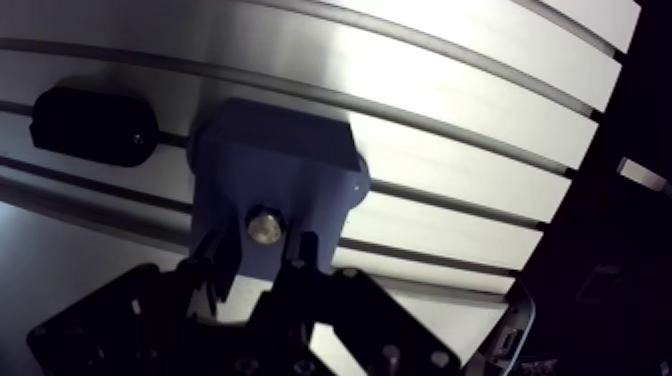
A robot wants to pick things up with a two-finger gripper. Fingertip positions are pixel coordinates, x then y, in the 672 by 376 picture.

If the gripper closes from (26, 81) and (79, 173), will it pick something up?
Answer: Yes

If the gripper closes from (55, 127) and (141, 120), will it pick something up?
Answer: No

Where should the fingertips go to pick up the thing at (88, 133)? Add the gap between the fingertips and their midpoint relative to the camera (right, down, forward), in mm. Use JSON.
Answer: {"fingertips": [[92, 171], [100, 71]], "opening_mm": 75, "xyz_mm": [-161, -50, 221]}

